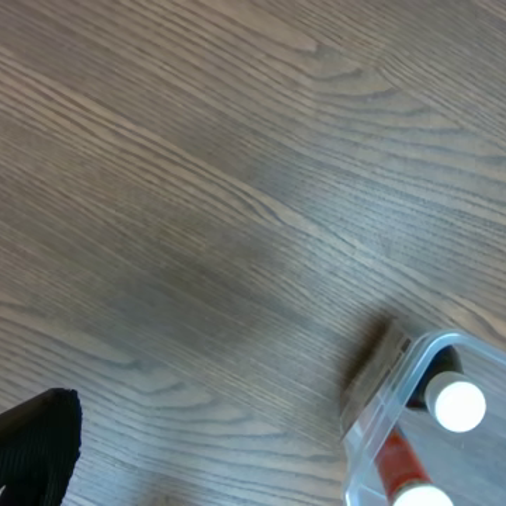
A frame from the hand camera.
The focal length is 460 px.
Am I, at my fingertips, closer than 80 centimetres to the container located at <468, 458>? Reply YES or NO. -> YES
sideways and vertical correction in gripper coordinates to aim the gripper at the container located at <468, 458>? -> 14.5 centimetres right; 25.2 centimetres down
